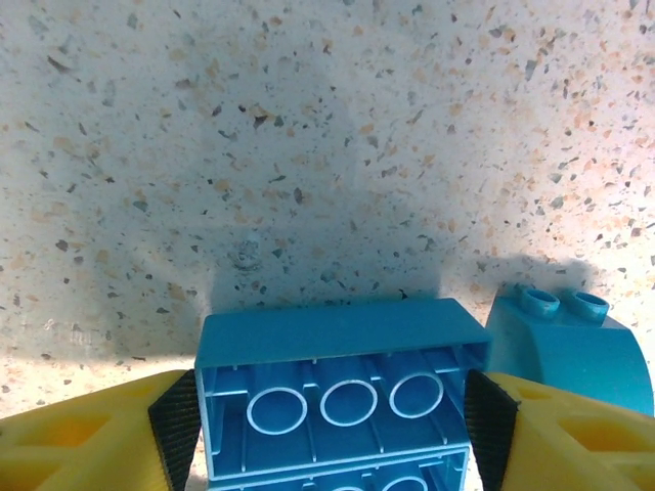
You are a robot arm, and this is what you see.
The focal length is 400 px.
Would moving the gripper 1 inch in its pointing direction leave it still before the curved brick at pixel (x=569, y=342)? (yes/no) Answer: No
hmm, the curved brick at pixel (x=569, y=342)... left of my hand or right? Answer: Right
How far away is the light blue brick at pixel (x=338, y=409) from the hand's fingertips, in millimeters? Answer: 5 millimeters
